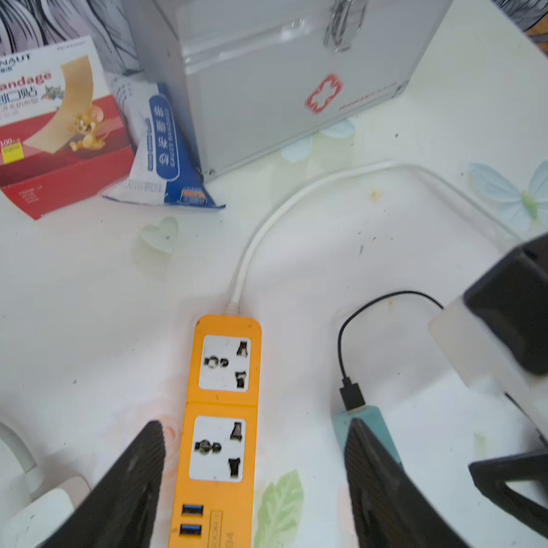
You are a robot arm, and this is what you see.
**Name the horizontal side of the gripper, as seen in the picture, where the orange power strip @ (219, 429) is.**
left

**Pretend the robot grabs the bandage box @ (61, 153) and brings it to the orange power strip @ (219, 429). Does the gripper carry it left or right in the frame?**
right

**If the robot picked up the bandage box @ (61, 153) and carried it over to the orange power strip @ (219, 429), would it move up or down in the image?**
down

